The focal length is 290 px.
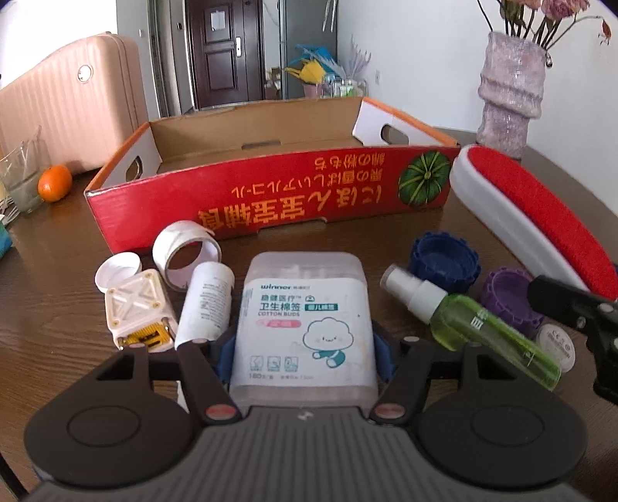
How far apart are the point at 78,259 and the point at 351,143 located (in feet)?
1.320

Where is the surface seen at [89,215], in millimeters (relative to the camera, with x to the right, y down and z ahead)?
(-277, -53, 288)

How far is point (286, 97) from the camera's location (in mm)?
2756

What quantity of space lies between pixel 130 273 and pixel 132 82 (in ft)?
1.323

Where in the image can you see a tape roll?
(185,251)

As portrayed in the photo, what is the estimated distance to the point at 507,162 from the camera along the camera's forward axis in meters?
0.137

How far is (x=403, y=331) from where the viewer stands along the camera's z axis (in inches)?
6.76

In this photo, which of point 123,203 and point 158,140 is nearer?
point 123,203

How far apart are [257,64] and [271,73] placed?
1.531 feet

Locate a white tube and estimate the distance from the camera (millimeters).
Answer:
[205, 305], 152 millimeters

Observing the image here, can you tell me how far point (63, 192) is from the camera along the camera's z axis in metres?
0.328

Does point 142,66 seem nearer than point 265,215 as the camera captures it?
No

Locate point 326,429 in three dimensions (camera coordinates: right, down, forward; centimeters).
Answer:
(0.4, 3.7, 5.4)

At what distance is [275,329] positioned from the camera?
12.0 cm

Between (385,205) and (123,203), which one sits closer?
(123,203)

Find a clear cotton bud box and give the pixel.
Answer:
[305, 309]

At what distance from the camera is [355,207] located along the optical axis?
0.251 m

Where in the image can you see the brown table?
(58, 348)

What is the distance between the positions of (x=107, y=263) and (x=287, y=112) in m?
0.324

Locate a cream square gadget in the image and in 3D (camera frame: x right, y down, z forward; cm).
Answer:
(135, 309), at (-9.8, 3.0, 14.3)

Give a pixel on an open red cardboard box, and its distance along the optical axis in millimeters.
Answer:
(270, 193), 220 millimeters

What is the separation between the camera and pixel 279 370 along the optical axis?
0.109 m

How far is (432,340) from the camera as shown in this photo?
165 mm
